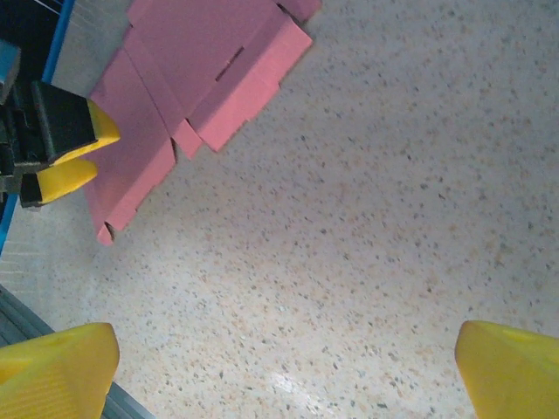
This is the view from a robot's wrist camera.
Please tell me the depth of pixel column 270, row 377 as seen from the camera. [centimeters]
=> 24
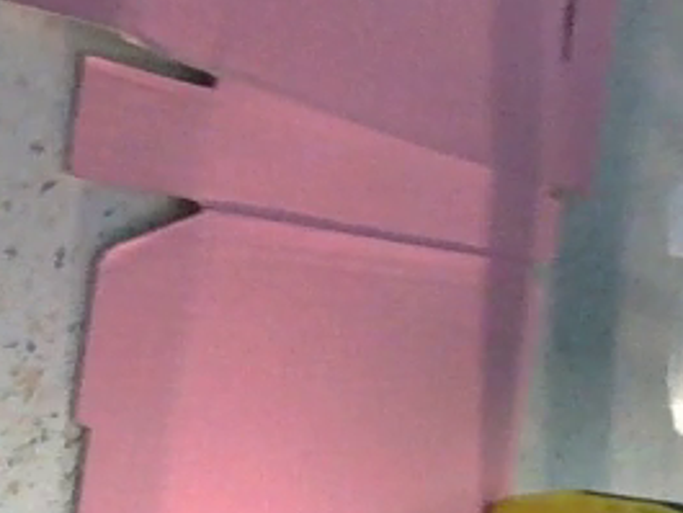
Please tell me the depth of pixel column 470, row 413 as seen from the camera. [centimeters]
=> 36
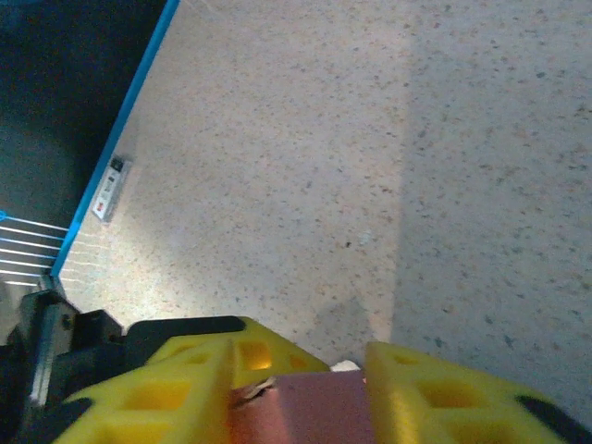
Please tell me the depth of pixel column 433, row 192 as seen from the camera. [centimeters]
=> 20
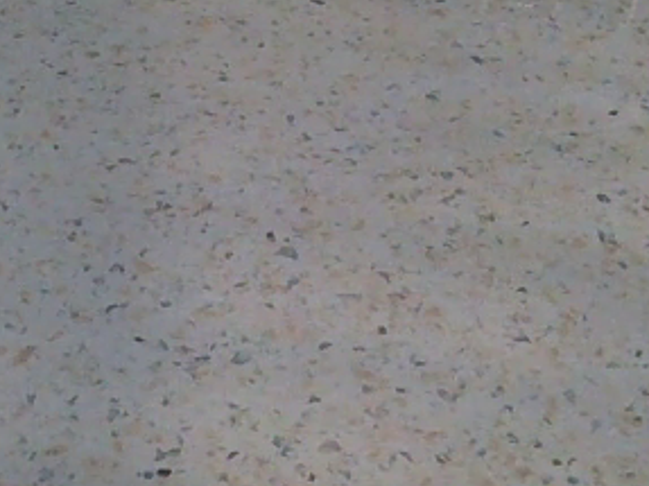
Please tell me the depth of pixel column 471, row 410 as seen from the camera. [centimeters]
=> 20
